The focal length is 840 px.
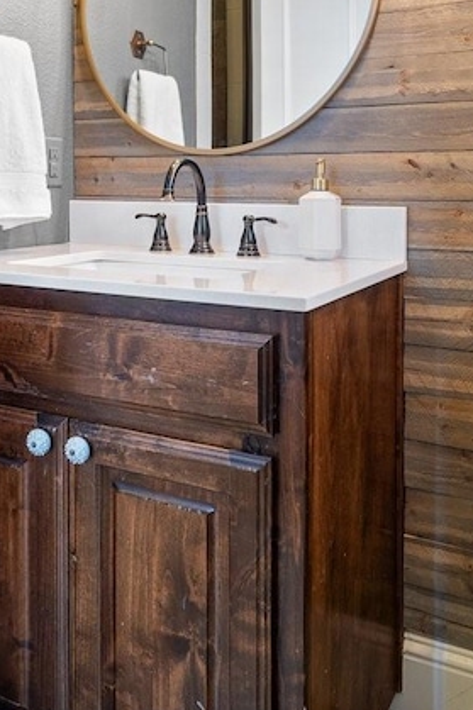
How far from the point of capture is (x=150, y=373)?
4.24 feet

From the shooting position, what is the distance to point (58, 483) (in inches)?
55.4

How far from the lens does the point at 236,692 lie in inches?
52.2

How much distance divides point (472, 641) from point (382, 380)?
0.57 metres

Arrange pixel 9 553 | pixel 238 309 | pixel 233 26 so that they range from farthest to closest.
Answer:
pixel 233 26 > pixel 9 553 > pixel 238 309

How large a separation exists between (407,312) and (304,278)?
41 centimetres

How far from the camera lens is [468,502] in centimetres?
175

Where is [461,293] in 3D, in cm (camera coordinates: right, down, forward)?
(42, -13, 168)

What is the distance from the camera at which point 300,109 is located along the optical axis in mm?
1729

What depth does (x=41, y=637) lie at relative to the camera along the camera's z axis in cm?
147

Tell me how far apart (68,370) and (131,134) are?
80 cm

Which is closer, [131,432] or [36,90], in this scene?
[131,432]

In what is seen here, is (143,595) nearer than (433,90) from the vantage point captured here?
Yes

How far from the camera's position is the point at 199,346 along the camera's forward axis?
1245 millimetres

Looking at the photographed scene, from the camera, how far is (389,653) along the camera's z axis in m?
1.75

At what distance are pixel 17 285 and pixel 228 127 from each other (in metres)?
0.68

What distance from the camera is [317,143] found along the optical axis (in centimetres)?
174

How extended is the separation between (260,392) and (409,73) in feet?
2.62

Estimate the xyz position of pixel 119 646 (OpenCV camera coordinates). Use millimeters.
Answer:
(-192, 453, 1408)

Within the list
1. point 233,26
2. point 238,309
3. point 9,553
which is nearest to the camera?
point 238,309

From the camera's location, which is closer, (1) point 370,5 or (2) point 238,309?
(2) point 238,309

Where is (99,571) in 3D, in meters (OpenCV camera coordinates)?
(-0.23, 0.34, 1.40)

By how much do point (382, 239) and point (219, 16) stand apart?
0.61m
